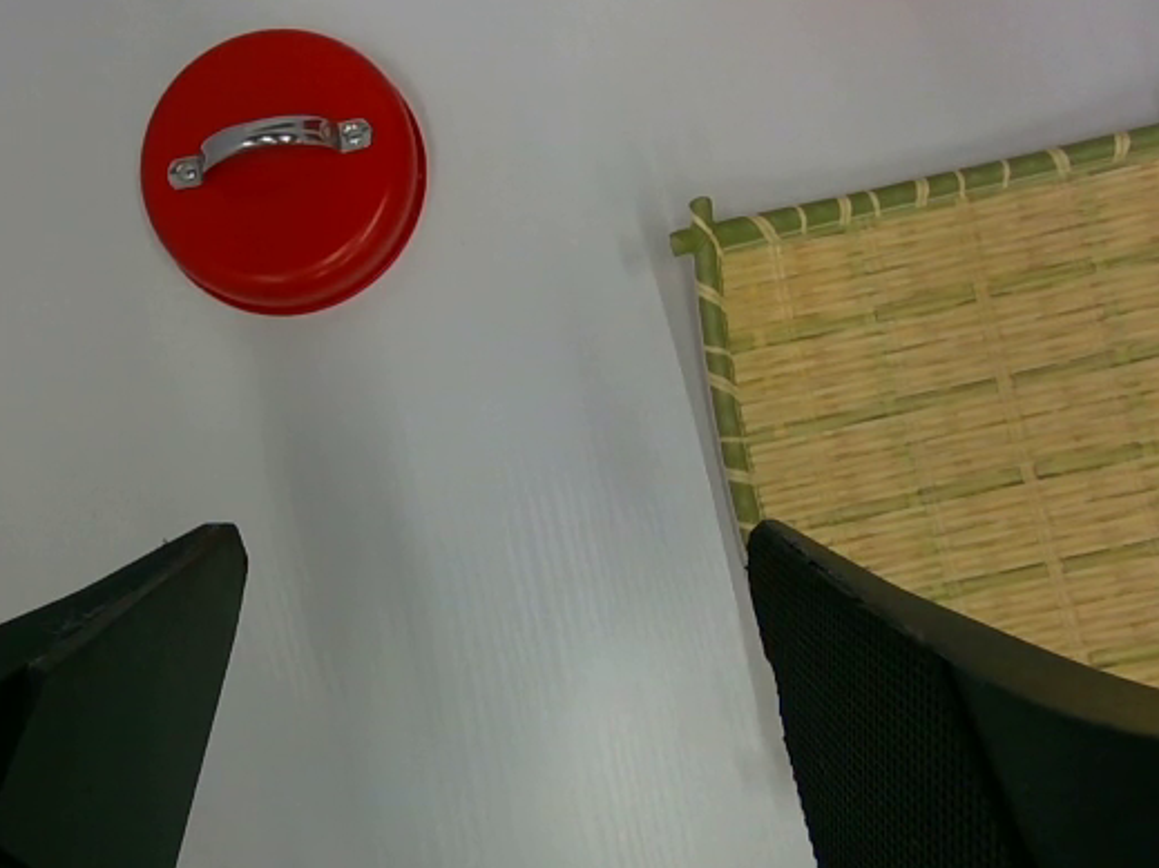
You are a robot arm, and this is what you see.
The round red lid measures 10.8 cm across.
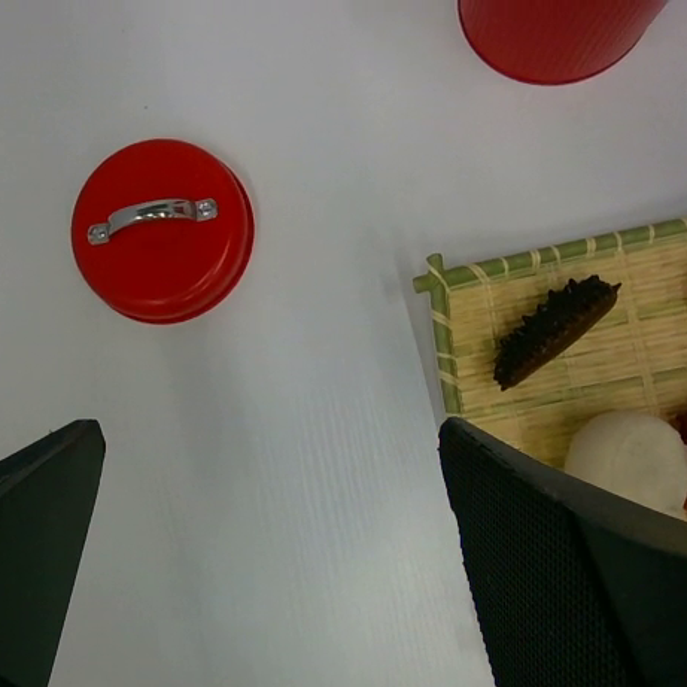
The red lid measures 10.7 cm across.
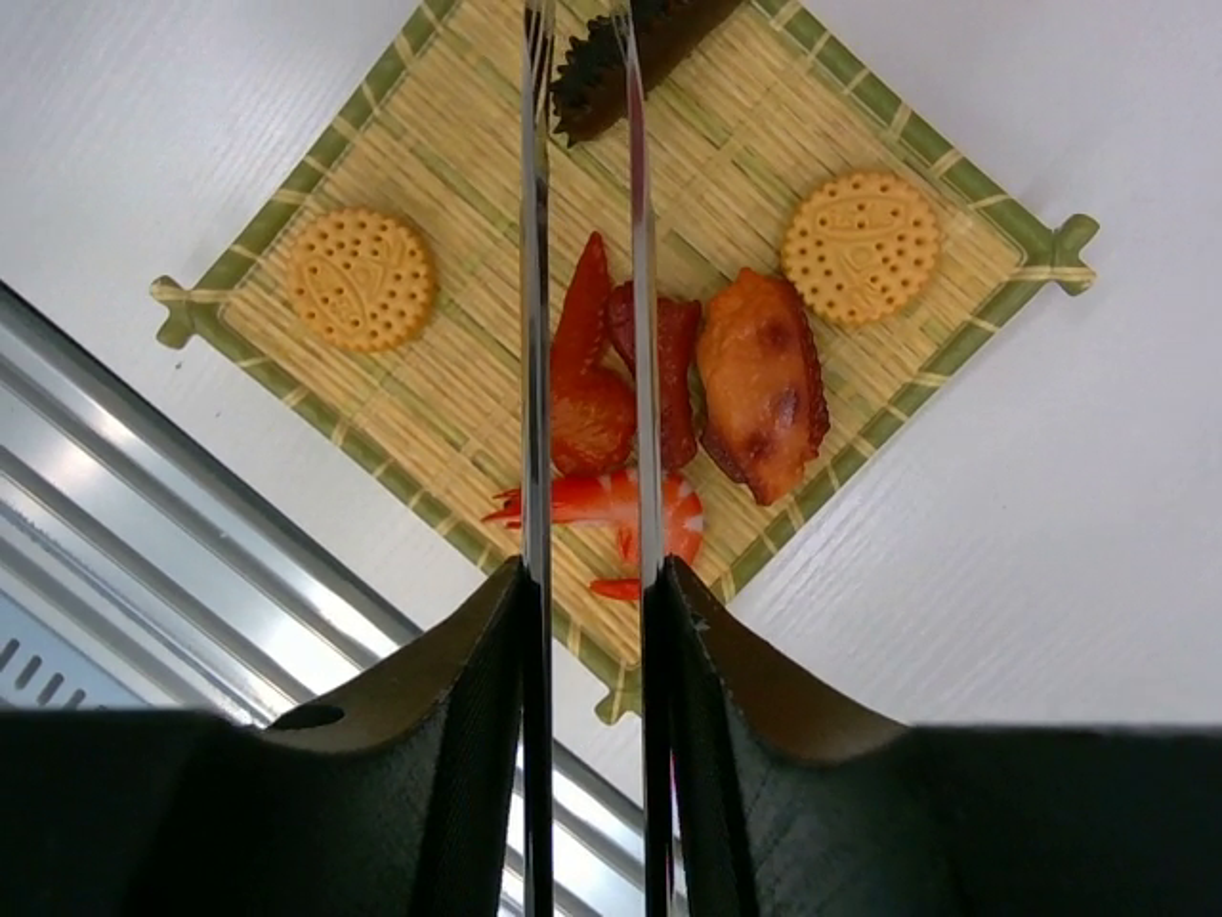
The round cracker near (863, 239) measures 4.7 cm across.
